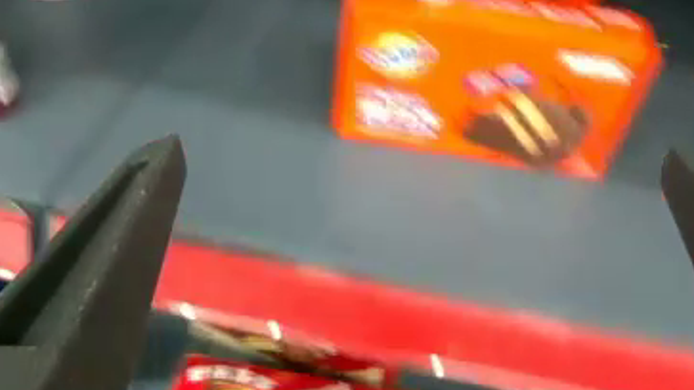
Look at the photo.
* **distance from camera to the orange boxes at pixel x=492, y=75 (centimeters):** 33.2
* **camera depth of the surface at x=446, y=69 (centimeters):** 33.5
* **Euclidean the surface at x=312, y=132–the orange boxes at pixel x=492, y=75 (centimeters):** 11.8
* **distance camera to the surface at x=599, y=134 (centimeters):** 34.7
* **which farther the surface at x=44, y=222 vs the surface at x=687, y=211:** surface at x=44, y=222
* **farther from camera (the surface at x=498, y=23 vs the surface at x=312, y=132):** surface at x=312, y=132
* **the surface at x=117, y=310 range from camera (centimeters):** 9.3
